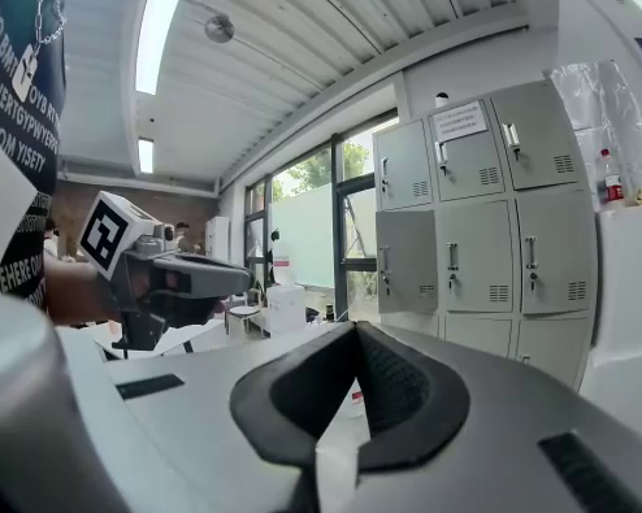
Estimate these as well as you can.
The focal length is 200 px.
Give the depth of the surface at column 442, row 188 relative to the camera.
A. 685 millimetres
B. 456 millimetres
A
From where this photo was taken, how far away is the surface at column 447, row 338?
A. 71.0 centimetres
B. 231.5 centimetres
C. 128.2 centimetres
A
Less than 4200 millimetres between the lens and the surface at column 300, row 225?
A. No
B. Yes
B
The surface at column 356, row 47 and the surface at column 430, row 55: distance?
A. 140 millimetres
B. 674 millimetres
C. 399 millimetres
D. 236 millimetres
B
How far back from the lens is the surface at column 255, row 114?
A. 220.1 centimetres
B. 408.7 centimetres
A
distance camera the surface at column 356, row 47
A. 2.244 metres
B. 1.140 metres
B
